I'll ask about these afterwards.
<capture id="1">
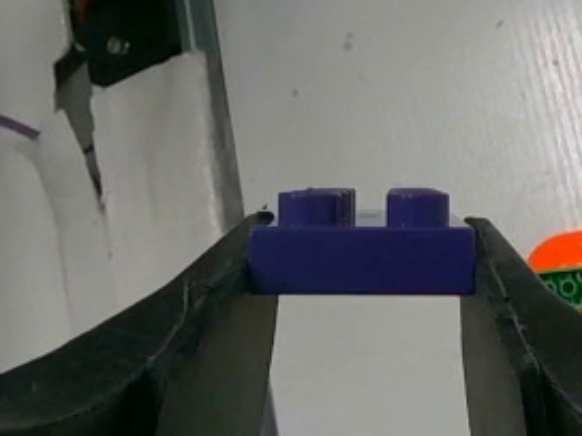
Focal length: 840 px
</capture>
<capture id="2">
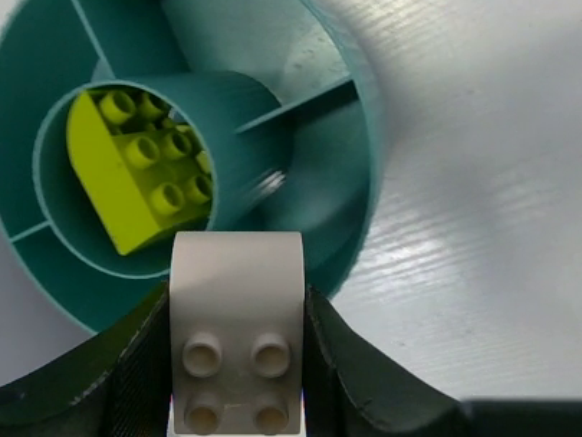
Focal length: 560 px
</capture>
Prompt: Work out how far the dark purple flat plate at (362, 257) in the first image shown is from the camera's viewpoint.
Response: Its depth is about 4.6 in.

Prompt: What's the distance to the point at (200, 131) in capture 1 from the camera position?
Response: Maybe 18.6 in.

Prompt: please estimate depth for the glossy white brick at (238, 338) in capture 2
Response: Around 5.1 in.

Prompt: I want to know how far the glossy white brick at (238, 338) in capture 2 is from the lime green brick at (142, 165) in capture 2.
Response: Around 2.6 in.

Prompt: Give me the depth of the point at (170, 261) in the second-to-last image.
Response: Maybe 18.9 in.

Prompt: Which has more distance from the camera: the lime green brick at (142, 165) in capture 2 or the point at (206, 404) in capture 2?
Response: The lime green brick at (142, 165) in capture 2 is the farther one.

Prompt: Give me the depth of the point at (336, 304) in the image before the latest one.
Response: I'd say 16.3 in.

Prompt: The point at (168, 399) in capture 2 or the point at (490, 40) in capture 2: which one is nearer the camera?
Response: The point at (168, 399) in capture 2 is the nearer one.

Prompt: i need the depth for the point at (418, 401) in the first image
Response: 15.0 in or so.

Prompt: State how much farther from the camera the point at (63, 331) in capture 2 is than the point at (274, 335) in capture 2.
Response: 8.4 in.

